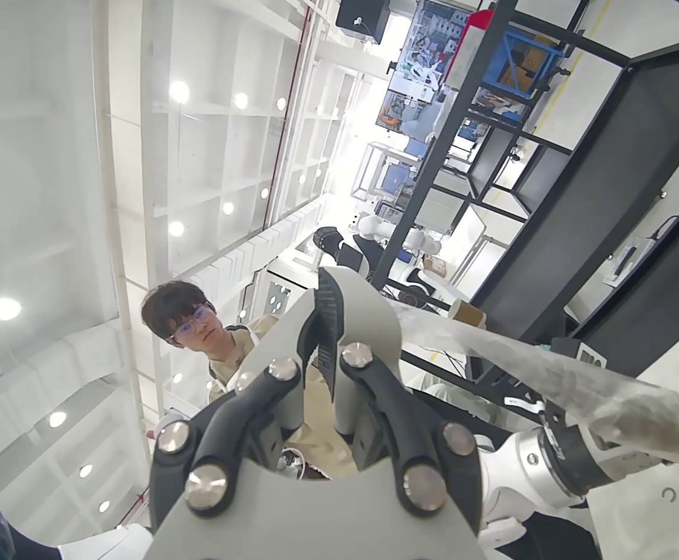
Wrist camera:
Of the spot at pixel (x=251, y=331) and the spot at pixel (x=370, y=256), the lower depth value goes to the spot at pixel (x=251, y=331).
The actual distance between the spot at pixel (x=473, y=230) and the spot at pixel (x=251, y=331) is close to 155 centimetres.
The range from the camera to the spot at pixel (x=473, y=230) is 191 centimetres.
In this image, the spot at pixel (x=53, y=556) is behind the spot at pixel (x=172, y=437) by roughly 23 centimetres.
The spot at pixel (x=521, y=469) sits 29 centimetres from the camera.
From where the picture was taken, the spot at pixel (x=610, y=486) is about 43 centimetres away.
The segment joining the spot at pixel (x=521, y=469) and the spot at pixel (x=53, y=556) has a length of 53 centimetres.
The direct distance between the spot at pixel (x=172, y=437) and the spot at pixel (x=370, y=256) works out to 162 centimetres.
